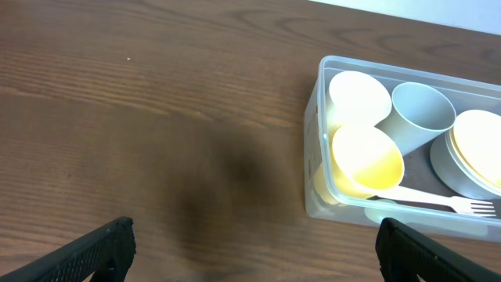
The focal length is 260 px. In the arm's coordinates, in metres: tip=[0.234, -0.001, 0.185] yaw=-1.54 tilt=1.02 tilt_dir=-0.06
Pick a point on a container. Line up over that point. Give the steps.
Container: pixel (475, 228)
Going straight down, the gripper lands at: (222, 274)
Offset right in the picture ≈ 0.255 m
Offset up in the picture ≈ 0.040 m
Picture right, in the arm's axes = (cos(yaw), sin(yaw)) = (cos(-1.54), sin(-1.54)) = (0.031, -1.000)
Picture up, in the arm's axes = (-sin(yaw), cos(yaw)) = (1.000, 0.031)
Move = offset right * picture right + offset up * picture up = 0.255 * (0.031, -1.000) + 0.040 * (1.000, 0.031) = (0.048, -0.254) m
Target = tip + move = (0.234, -0.001) + (0.048, -0.254) = (0.282, -0.255) m
Length of the move = sqrt(0.048^2 + (-0.254)^2) = 0.258 m
Lined up before the move (within 0.02 m)? 0.258 >= 0.02, so no
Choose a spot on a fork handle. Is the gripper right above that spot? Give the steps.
Fork handle: pixel (405, 194)
Going straight down, the gripper lands at: (222, 274)
Offset right in the picture ≈ 0.235 m
Offset up in the picture ≈ 0.096 m
Picture right, in the arm's axes = (cos(yaw), sin(yaw)) = (cos(-1.54), sin(-1.54)) = (0.031, -1.000)
Picture up, in the arm's axes = (-sin(yaw), cos(yaw)) = (1.000, 0.031)
Move = offset right * picture right + offset up * picture up = 0.235 * (0.031, -1.000) + 0.096 * (1.000, 0.031) = (0.103, -0.232) m
Target = tip + move = (0.234, -0.001) + (0.103, -0.232) = (0.337, -0.233) m
Length of the move = sqrt(0.103^2 + (-0.232)^2) = 0.254 m
Lined up (within 0.02 m)? 0.254 >= 0.02, so no
